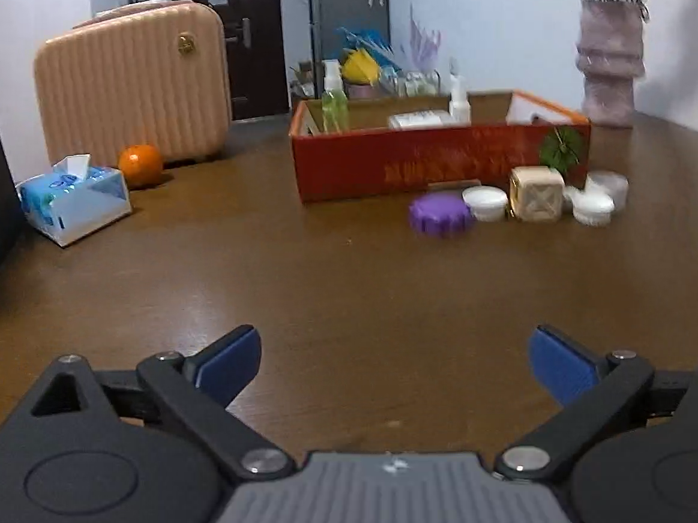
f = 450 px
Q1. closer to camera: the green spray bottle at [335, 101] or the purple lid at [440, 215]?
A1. The purple lid is in front.

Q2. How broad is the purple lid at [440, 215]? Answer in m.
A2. Something like 0.057 m.

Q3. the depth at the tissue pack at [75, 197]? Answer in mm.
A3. Close to 385 mm.

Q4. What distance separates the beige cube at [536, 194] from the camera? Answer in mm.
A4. It's roughly 388 mm from the lens.

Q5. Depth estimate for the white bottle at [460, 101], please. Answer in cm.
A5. The depth is 60.7 cm.

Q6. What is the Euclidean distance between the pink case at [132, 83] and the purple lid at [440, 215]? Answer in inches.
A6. Roughly 18.9 in in a straight line.

